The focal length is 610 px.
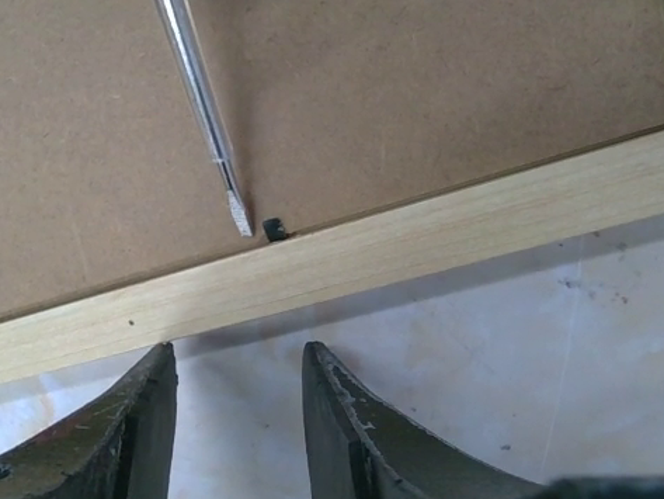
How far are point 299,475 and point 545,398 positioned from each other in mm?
63

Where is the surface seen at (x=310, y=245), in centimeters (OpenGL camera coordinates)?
(-0.5, 0.1, -13.4)

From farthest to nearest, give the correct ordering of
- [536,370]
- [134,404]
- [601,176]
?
[536,370] → [601,176] → [134,404]

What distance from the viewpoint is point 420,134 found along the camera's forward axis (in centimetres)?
13.5

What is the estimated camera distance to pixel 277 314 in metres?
0.151

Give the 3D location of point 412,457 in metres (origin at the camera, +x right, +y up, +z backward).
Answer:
(0.010, -0.028, -0.082)

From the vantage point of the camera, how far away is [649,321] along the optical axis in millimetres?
143

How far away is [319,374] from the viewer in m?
0.119

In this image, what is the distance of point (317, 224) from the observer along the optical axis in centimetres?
14.0

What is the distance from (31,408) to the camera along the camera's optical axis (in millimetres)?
162

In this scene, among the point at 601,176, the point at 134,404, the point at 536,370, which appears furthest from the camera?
the point at 536,370

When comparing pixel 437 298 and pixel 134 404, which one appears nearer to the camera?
pixel 134 404

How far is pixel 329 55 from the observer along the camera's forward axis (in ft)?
0.444

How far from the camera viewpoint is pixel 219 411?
0.513 ft

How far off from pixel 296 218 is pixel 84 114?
5.8 cm

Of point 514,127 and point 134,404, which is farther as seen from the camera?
point 514,127

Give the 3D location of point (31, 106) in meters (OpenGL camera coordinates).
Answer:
(-0.075, 0.036, -0.144)

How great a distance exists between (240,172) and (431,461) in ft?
0.272

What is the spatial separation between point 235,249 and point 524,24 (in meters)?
0.078

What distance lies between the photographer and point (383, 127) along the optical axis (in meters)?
0.136

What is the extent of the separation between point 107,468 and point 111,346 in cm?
7.3

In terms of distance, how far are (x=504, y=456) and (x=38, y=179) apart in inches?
5.28

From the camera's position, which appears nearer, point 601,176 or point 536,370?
point 601,176
